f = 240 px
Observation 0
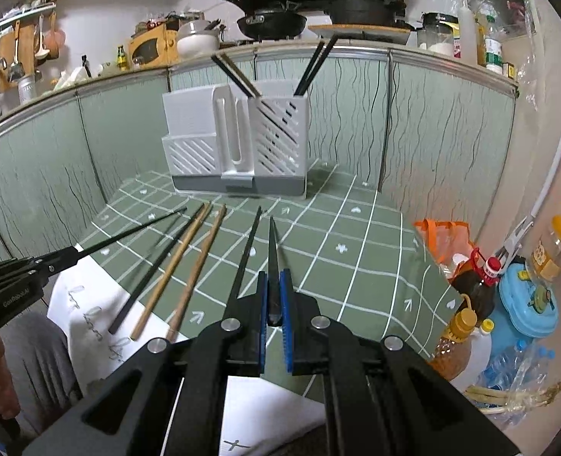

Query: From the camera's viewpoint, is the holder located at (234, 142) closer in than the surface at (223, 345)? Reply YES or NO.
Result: NO
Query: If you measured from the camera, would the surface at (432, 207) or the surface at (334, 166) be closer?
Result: The surface at (334, 166)
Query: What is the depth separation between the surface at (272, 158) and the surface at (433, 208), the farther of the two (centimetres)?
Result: 33.7 cm
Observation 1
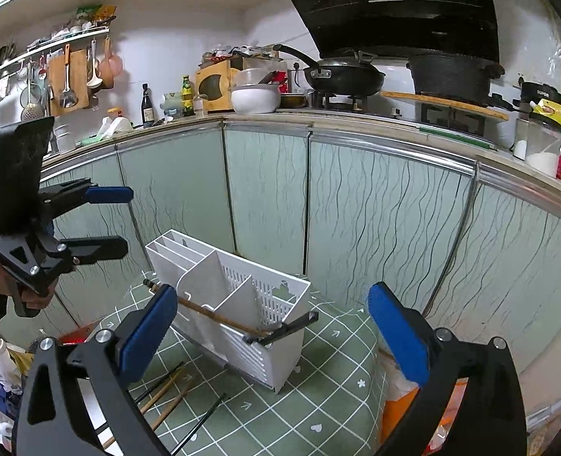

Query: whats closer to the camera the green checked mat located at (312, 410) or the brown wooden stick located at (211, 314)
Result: The brown wooden stick
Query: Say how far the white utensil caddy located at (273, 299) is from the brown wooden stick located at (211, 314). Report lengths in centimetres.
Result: 9.3 cm
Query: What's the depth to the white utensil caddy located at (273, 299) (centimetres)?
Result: 29.5 cm
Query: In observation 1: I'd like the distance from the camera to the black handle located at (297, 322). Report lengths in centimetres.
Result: 14.9 cm
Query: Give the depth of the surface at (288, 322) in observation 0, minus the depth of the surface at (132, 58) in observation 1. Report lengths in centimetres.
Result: -77.9 cm
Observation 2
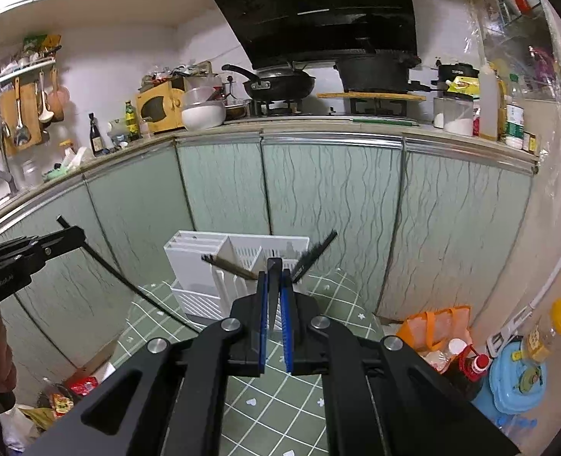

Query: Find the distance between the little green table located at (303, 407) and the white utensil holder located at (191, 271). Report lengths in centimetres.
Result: 29.3 cm
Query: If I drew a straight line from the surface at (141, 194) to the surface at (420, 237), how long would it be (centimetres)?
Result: 102.5 cm
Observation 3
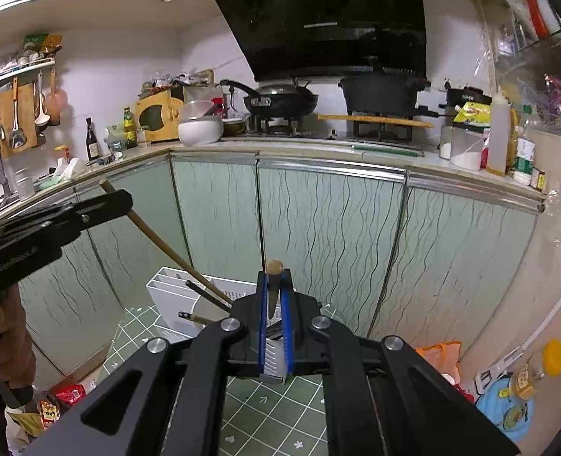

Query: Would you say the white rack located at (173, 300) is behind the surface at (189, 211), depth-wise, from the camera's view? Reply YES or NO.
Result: NO
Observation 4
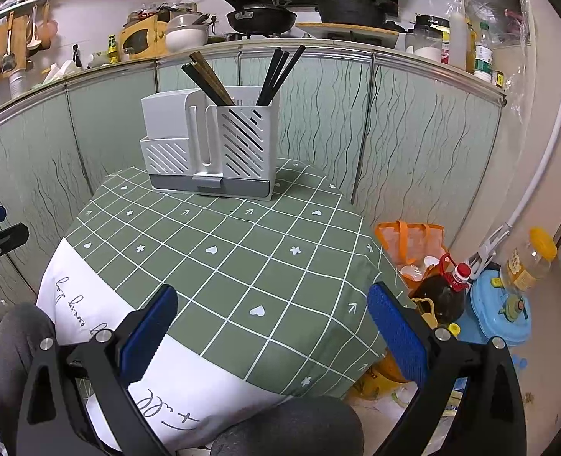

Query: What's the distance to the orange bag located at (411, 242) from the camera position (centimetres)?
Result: 65.1 cm
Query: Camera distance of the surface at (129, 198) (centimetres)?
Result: 39.9 cm
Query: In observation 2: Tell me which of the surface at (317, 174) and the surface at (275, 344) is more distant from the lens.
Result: The surface at (317, 174)
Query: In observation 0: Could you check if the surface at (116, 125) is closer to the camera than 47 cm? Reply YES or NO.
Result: NO
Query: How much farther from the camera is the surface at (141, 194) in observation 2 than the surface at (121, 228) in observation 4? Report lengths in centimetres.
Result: 51.2 cm
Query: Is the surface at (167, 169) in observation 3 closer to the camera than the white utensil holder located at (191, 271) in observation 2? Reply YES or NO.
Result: NO
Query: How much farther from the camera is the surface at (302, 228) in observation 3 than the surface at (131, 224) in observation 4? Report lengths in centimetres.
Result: 41.0 cm
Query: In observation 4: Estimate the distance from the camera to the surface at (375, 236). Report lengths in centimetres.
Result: 35.1 cm
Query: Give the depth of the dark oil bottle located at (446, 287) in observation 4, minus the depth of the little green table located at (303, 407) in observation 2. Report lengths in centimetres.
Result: 17.5 cm
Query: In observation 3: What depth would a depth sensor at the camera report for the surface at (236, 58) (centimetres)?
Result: 115.1 cm
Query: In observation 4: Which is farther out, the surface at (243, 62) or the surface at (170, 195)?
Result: The surface at (243, 62)
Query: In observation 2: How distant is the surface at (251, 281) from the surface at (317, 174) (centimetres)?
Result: 47.5 cm
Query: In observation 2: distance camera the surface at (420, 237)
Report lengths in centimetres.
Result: 61.7 cm
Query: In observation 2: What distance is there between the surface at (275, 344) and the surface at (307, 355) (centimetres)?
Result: 37.2 cm
